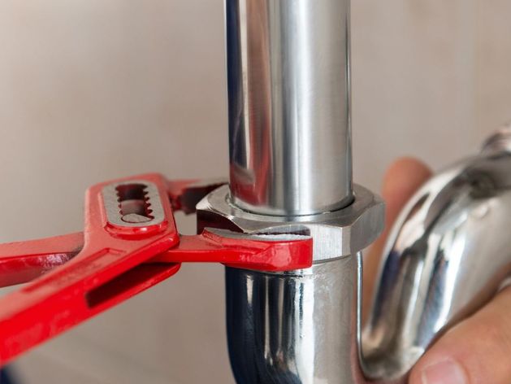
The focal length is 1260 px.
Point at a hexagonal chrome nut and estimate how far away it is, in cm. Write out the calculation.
Pixel: (318, 227)
Edges: (197, 212), (382, 229)
Apparent span = √((382 − 197)² + (229 − 212)²) = 186 px
Actual span ≈ 4.8 cm
Distance = focal length × actual span / apparent span = 1260 × 4.8 / 186 = 32.5 cm
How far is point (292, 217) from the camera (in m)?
0.326
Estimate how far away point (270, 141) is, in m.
0.323
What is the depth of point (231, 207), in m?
0.335
